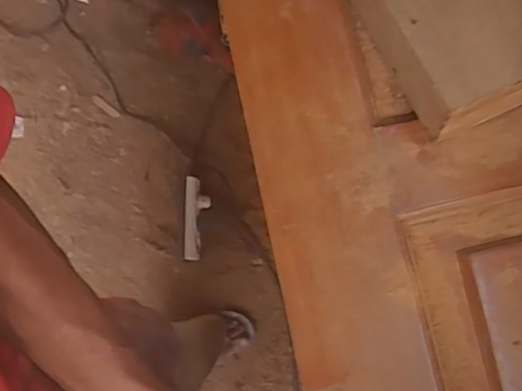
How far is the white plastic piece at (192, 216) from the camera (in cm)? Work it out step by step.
Edge pixels: (197, 178), (193, 261)
Actual span ≈ 19.4 cm
Span in pixels = √((197 − 193)² + (261 − 178)²) = 83 px
Focal length ≈ 550 px
Distance from the camera = focal length × actual span ÷ span in pixels = 550 × 19.4 ÷ 83 = 128.6 cm
